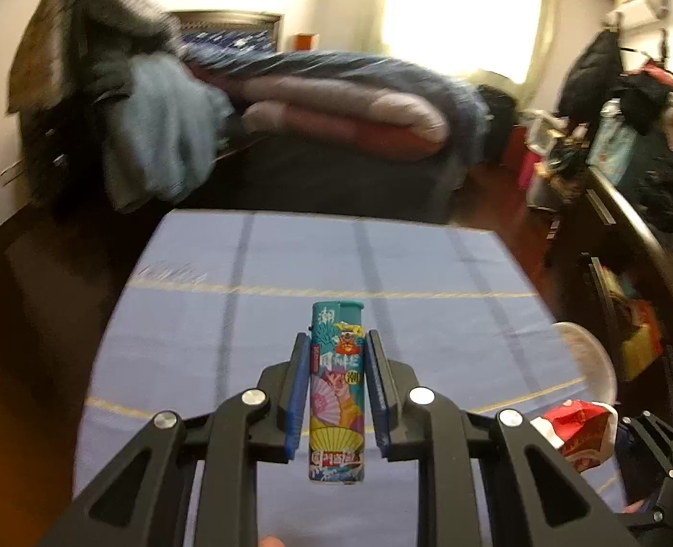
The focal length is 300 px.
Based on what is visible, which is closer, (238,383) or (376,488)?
(376,488)

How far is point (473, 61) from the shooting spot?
7.118ft

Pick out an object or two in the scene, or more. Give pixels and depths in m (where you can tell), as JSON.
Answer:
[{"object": "packet", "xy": [578, 427]}, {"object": "teal lighter", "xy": [338, 389], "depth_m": 0.111}, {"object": "blue tablecloth", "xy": [290, 293], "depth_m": 0.332}, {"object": "cluttered dark sideboard", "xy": [636, 235]}]

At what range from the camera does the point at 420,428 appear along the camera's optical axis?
0.071 metres

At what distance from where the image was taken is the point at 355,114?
0.631m

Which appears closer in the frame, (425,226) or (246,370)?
(246,370)

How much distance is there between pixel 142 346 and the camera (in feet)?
0.812

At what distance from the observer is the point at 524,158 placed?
2.230 metres

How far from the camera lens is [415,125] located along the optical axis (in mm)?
570

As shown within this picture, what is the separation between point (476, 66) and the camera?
2.189m

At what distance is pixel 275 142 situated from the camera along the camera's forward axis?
757 mm

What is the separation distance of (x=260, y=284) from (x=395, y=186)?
472mm

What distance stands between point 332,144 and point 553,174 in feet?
5.860

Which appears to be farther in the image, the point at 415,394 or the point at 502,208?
the point at 502,208

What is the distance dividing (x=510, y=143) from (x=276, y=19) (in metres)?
2.595

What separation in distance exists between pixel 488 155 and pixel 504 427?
297.7 cm

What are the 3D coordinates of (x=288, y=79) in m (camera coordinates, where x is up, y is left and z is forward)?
(0.521, 0.132, 0.663)

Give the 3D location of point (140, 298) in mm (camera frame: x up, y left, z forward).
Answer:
(-31, 228, 289)
